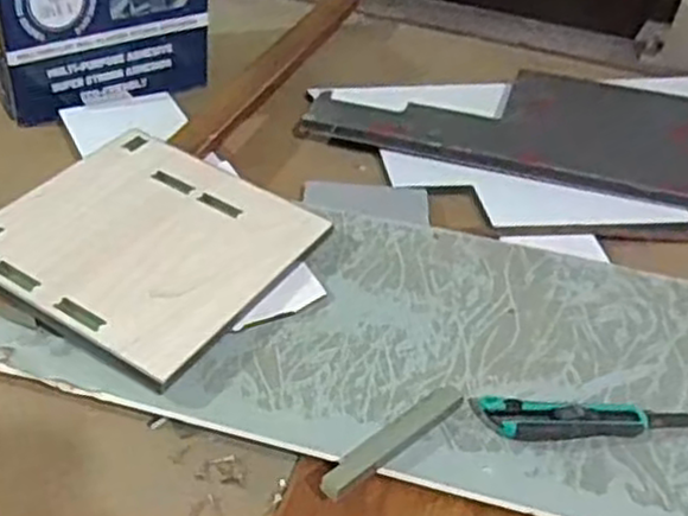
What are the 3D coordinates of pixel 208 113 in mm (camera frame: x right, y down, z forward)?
(-179, -187, 1088)

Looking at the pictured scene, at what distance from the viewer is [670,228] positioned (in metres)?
1.058

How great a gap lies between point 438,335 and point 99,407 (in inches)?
13.08

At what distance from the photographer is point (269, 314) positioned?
0.810 metres

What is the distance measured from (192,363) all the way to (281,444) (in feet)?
0.372

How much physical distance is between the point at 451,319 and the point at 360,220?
18.2 cm

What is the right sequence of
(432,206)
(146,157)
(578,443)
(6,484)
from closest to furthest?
(6,484) → (578,443) → (146,157) → (432,206)

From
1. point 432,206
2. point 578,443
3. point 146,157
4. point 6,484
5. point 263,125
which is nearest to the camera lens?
point 6,484

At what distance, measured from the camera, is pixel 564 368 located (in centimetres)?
80.9

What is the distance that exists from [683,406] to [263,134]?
1.971ft

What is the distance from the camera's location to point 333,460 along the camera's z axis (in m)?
0.687

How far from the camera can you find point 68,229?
0.818 m

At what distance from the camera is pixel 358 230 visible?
946 mm

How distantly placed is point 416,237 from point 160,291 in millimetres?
305

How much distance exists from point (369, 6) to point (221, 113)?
1.617 feet

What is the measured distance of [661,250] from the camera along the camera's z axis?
3.430 ft

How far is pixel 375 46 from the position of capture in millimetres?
1374

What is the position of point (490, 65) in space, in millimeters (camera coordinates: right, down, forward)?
(214, -289, 1373)

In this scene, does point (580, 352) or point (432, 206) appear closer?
point (580, 352)

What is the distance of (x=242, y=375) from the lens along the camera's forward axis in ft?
2.442

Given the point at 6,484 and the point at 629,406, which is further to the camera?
the point at 629,406

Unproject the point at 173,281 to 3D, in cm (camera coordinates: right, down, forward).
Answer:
(-16.5, 2.2, 79.1)

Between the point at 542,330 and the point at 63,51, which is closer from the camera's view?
the point at 542,330
